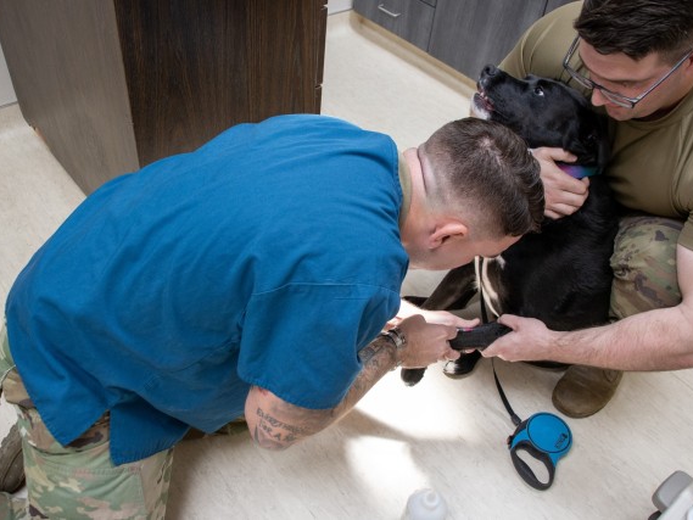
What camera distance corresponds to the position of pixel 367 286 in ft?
2.71

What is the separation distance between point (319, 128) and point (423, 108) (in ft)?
5.72

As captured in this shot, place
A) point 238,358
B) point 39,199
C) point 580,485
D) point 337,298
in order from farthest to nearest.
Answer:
point 39,199 > point 580,485 > point 238,358 > point 337,298

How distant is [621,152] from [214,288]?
0.95 m

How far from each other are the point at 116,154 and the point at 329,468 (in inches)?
39.7

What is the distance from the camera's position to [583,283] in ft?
4.60

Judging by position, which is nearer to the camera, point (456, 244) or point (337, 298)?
point (337, 298)

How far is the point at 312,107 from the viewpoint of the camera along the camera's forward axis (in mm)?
1963

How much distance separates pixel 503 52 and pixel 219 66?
1354 millimetres

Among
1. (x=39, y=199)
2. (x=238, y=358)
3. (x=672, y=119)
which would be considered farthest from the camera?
(x=39, y=199)

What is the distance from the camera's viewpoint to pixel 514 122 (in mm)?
1305

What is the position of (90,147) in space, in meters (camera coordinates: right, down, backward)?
(-0.76, -0.33, -1.82)

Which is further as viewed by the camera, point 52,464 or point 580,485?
point 580,485

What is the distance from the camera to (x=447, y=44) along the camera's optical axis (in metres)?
2.70

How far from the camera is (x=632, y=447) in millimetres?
1566

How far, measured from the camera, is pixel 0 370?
107cm

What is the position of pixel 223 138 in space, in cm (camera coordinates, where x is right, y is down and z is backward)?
(-20, -20, -99)

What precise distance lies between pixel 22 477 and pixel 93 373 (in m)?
0.53

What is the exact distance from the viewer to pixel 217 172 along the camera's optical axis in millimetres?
886

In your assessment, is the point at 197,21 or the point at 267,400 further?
the point at 197,21

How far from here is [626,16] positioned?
40.6 inches

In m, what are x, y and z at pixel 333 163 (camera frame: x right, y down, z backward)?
(-0.02, -0.14, -0.89)

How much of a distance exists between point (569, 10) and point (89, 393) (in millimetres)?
1310
